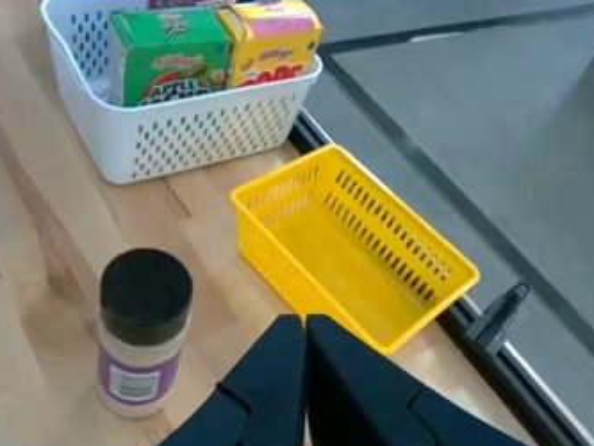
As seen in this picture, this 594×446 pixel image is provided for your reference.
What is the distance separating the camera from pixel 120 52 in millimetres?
378

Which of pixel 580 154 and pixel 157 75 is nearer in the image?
pixel 157 75

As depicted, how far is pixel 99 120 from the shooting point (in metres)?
0.40

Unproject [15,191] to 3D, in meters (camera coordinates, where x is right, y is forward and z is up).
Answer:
(-0.211, 0.421, 0.023)

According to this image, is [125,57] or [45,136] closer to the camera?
[125,57]

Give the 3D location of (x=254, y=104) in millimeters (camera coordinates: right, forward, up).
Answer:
(-34, 450, 91)

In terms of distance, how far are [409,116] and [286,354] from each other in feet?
6.72

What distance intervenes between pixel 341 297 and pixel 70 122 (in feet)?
0.88

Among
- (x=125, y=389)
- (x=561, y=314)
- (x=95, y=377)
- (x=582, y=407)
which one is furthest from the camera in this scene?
(x=561, y=314)

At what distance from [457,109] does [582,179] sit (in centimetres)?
48.8

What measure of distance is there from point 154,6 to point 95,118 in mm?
130

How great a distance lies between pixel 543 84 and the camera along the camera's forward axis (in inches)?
95.71

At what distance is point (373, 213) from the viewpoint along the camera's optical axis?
449mm

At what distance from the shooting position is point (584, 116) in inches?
92.19

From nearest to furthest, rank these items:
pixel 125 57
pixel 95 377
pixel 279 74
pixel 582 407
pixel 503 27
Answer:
1. pixel 95 377
2. pixel 125 57
3. pixel 279 74
4. pixel 582 407
5. pixel 503 27

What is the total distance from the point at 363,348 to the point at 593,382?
64.51 inches

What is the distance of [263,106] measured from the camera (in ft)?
1.50

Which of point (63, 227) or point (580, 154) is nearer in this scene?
point (63, 227)

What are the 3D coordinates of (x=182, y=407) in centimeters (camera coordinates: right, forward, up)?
(-7.1, 35.0, -11.4)

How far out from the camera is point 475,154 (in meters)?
2.01

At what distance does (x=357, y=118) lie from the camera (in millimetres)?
1978

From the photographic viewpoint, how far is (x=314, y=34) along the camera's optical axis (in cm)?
43.8

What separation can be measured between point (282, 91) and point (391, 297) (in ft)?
0.58
